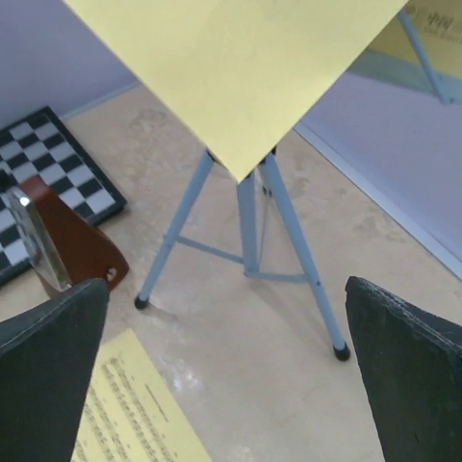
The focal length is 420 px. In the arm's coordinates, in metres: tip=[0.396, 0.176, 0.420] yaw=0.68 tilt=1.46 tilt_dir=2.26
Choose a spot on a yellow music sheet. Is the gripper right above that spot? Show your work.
Yellow music sheet: pixel (239, 62)
Where the gripper would land: below the image
Gap right in the image ≈ 0.009 m
Gap up in the image ≈ 0.043 m
Image right, in the arm's axes = (cos(yaw), sin(yaw)) = (cos(0.68), sin(0.68)) = (0.778, 0.629)
Image up, in the arm's axes = (-sin(yaw), cos(yaw)) = (-0.629, 0.778)
Move = gap right · image right + gap up · image up = 0.009 · (0.778, 0.629) + 0.043 · (-0.629, 0.778) = (-0.020, 0.039) m
Target = tip + move = (0.396, 0.176) + (-0.020, 0.039) = (0.376, 0.215) m
Length of the move = √((-0.020)² + 0.039²) = 0.044 m
Lined up (within 0.02 m)? 0.044 ≥ 0.02, so no
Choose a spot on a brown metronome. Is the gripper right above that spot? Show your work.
Brown metronome: pixel (74, 254)
Where the gripper would land: below the image
Gap right in the image ≈ -0.204 m
Gap up in the image ≈ 0.224 m
Image right, in the arm's axes = (cos(yaw), sin(yaw)) = (cos(0.68), sin(0.68)) = (0.778, 0.629)
Image up, in the arm's axes = (-sin(yaw), cos(yaw)) = (-0.629, 0.778)
Move = gap right · image right + gap up · image up = -0.204 · (0.778, 0.629) + 0.224 · (-0.629, 0.778) = (-0.300, 0.046) m
Target = tip + move = (0.396, 0.176) + (-0.300, 0.046) = (0.096, 0.222) m
Length of the move = √((-0.300)² + 0.046²) = 0.304 m
Lined up (within 0.02 m)? 0.304 ≥ 0.02, so no
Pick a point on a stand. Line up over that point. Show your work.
Stand: pixel (275, 190)
Where the gripper would land: below the image
Gap right in the image ≈ 0.036 m
Gap up in the image ≈ 0.188 m
Image right, in the arm's axes = (cos(yaw), sin(yaw)) = (cos(0.68), sin(0.68)) = (0.778, 0.629)
Image up, in the arm's axes = (-sin(yaw), cos(yaw)) = (-0.629, 0.778)
Move = gap right · image right + gap up · image up = 0.036 · (0.778, 0.629) + 0.188 · (-0.629, 0.778) = (-0.090, 0.169) m
Target = tip + move = (0.396, 0.176) + (-0.090, 0.169) = (0.306, 0.345) m
Length of the move = √((-0.090)² + 0.169²) = 0.191 m
Already lined up (within 0.02 m)? 0.191 ≥ 0.02, so no
